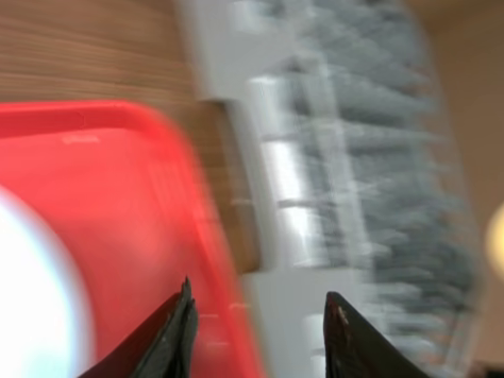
Estimate the distance from the camera to the red tray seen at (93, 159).
[A] 20.9 centimetres
[B] 13.0 centimetres
[C] 5.1 centimetres
[D] 8.1 centimetres
[A] 20.9 centimetres
how much do we shift the wrist sideways to center the fingers on the red tray
[A] 10.1 centimetres to the right
[B] 10.1 centimetres to the left
[B] 10.1 centimetres to the left
